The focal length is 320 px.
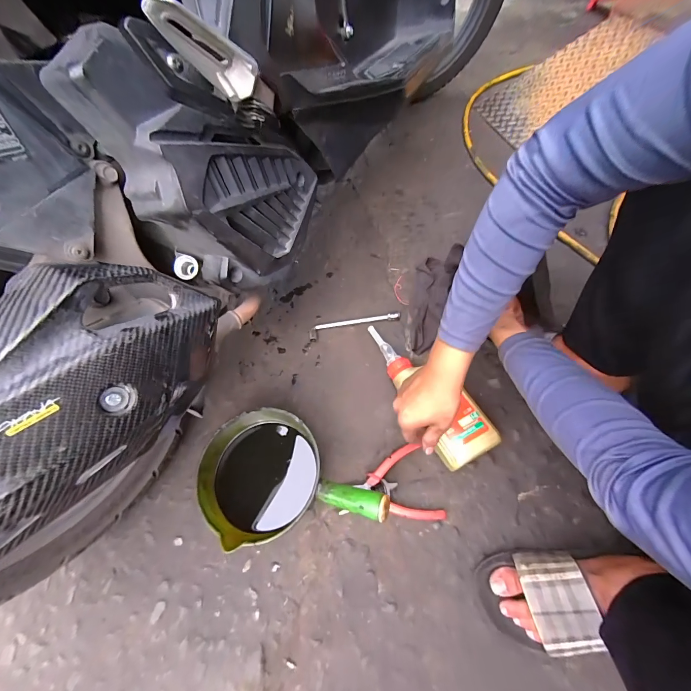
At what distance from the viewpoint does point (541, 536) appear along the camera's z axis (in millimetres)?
496

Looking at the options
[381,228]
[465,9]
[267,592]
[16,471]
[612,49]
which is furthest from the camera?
[465,9]

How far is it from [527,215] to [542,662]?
1.832 feet

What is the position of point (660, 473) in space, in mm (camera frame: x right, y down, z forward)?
(247, 101, 252)

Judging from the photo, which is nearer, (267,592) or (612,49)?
(267,592)

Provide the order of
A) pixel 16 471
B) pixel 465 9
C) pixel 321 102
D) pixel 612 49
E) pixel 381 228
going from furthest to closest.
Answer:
pixel 465 9
pixel 612 49
pixel 381 228
pixel 321 102
pixel 16 471

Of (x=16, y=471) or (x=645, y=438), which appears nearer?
(x=16, y=471)

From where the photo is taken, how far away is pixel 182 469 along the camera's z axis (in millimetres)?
557

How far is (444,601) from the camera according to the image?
0.458 meters

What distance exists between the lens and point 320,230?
2.578ft

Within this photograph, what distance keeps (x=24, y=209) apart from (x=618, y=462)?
0.550 meters

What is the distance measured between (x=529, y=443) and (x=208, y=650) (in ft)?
1.898

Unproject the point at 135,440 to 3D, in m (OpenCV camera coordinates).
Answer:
(-0.170, 0.077, 0.259)

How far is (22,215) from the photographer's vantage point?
0.270m

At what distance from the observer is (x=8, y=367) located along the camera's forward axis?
0.674ft

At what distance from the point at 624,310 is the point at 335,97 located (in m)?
0.505

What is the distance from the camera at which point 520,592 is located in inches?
16.75

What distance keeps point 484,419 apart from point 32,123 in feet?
2.030

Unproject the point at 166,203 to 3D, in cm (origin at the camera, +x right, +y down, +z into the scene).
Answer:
(-17.1, -13.6, 30.7)

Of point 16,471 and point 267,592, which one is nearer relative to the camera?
point 16,471

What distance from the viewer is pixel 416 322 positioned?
26.31 inches

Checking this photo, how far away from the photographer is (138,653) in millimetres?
439

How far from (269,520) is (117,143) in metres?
0.670
